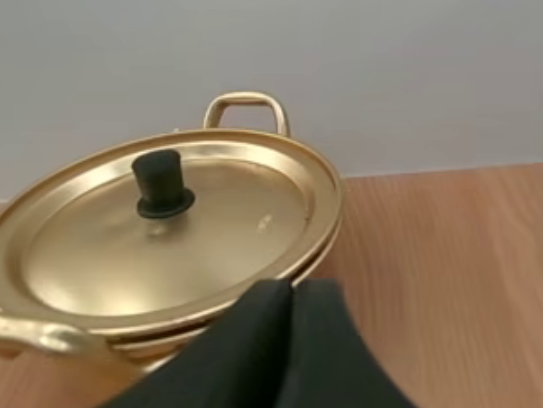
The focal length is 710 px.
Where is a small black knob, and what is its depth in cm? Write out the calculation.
Location: (163, 183)
Opposite edges: (159, 151), (167, 217)
Span in the image = sqrt((167 - 159)**2 + (217 - 151)**2) = 66 px
Physical span ~ 3.1 cm
Depth = focal length * physical span / span in the image = 710 * 3.1 / 66 = 33.3 cm
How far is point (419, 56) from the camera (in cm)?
45.8
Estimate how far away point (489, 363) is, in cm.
33.1
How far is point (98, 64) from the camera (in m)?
0.459
